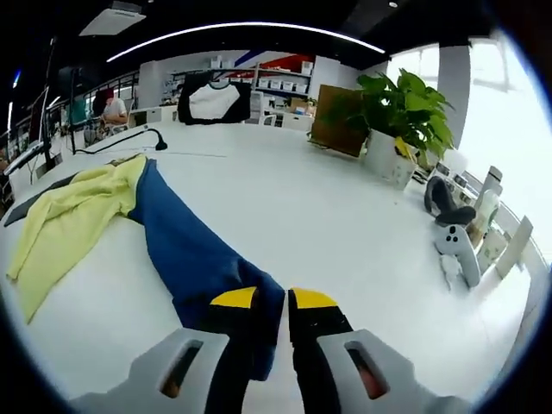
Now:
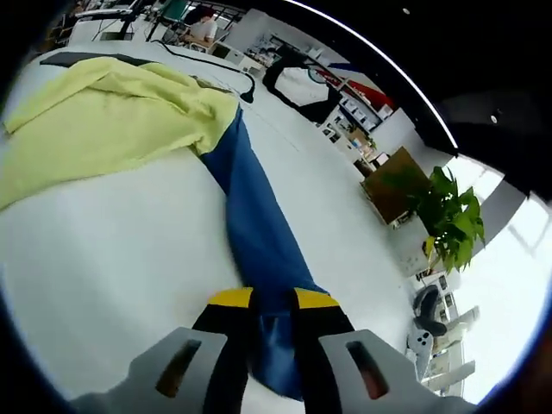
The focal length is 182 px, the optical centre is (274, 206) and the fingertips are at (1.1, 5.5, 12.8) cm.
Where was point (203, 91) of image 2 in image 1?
[116, 170]
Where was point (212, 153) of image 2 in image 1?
[135, 209]
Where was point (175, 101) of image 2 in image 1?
[101, 191]
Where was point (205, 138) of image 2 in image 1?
[123, 202]
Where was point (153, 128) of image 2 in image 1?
[92, 219]
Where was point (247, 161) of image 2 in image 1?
[157, 199]
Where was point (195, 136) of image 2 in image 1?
[114, 207]
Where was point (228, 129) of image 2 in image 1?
[139, 185]
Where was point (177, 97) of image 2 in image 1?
[99, 187]
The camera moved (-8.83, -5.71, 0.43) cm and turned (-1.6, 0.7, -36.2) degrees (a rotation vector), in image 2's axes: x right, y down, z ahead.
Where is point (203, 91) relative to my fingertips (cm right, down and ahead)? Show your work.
In image 1: (116, 170)
Lens distortion: too large to triangulate
Estimated depth ≈ 21.7 cm
Right of the camera ≈ -10.6 cm
Down from the camera ≈ -17.1 cm
From the fingertips = (right, down, depth) - fingertips = (-10.6, -17.1, 21.7) - (1.1, 5.5, 12.8) = (-11.7, -22.6, 8.9) cm
Between the fingers? no
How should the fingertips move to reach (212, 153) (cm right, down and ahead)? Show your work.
In image 1: (135, 209)
Lens distortion: too large to triangulate
Estimated depth ≈ 18.3 cm
Right of the camera ≈ -6.7 cm
Down from the camera ≈ -5.6 cm
From the fingertips = (right, down, depth) - fingertips = (-6.7, -5.6, 18.3) - (1.1, 5.5, 12.8) = (-7.8, -11.1, 5.5) cm
Between the fingers? no
